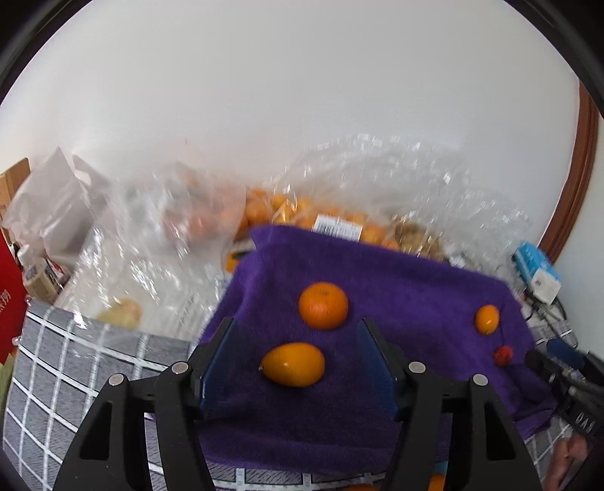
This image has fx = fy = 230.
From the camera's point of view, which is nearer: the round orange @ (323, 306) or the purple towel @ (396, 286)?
Going with the round orange.
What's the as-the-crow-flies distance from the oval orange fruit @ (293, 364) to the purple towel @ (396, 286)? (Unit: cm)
Approximately 15.9cm.
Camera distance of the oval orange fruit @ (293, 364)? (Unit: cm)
13.9cm from the camera.
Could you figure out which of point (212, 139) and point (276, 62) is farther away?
That would be point (212, 139).
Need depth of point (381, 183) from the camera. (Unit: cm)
It's roughly 29.5cm from the lens.
